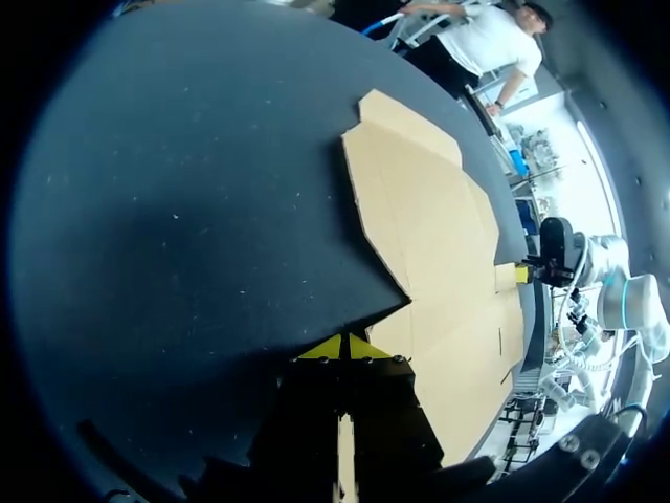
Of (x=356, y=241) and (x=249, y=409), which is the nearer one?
(x=249, y=409)

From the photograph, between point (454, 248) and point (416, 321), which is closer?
point (416, 321)

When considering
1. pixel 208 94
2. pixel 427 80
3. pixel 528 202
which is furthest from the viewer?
pixel 528 202

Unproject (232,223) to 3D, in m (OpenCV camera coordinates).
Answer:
(-0.048, -0.015, 0.086)

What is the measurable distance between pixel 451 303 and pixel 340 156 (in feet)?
0.462

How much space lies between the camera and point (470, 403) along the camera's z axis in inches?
6.61

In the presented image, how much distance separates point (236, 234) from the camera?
0.282 feet

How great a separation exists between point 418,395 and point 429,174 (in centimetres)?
18.9

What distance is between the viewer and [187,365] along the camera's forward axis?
2.46 inches

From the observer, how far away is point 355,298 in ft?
0.372

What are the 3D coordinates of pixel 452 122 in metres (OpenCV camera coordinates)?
(0.204, -0.256, 0.319)

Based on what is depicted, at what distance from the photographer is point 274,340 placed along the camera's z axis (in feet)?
0.282

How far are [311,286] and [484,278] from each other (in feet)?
0.697

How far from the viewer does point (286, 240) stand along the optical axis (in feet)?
0.324

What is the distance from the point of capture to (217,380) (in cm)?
6.8

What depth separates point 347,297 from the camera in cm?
11.1

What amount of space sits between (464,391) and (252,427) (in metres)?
0.191

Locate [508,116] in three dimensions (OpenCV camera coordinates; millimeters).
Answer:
(3004, -2594, 2534)

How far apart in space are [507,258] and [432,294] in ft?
0.910

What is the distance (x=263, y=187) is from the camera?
0.097 m

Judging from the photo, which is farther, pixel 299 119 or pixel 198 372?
pixel 299 119

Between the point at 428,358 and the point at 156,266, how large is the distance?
167 millimetres

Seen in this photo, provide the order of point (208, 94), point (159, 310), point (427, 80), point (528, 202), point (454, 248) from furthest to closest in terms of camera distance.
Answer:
1. point (528, 202)
2. point (427, 80)
3. point (454, 248)
4. point (208, 94)
5. point (159, 310)
